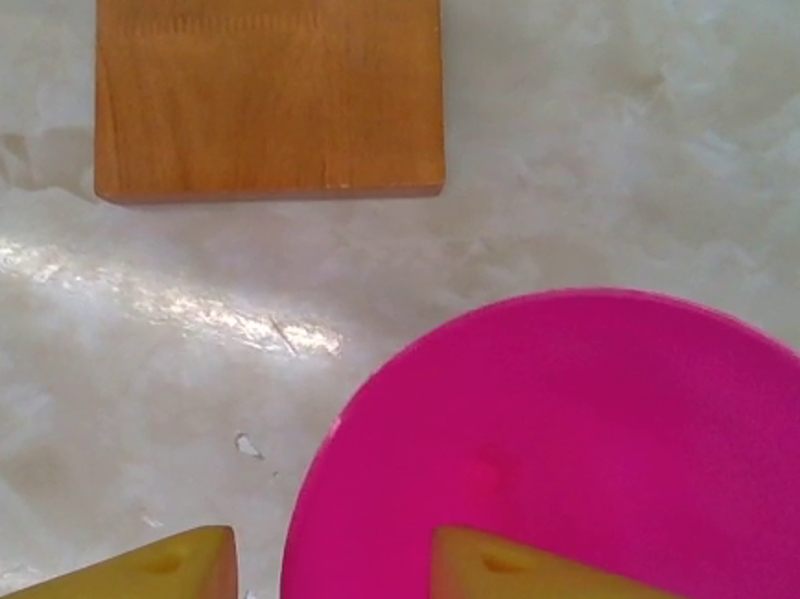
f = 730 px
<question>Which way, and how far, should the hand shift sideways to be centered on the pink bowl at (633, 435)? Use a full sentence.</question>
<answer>The horizontal offset in the image from the tool tip to the pink bowl is 4.5 cm right.</answer>
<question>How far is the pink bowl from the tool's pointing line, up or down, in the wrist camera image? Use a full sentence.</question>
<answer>Aligning the fingers with the pink bowl, as seen in the wrist camera, takes a vertical move of 0.5 cm up.</answer>
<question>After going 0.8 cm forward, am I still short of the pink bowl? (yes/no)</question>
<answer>yes</answer>
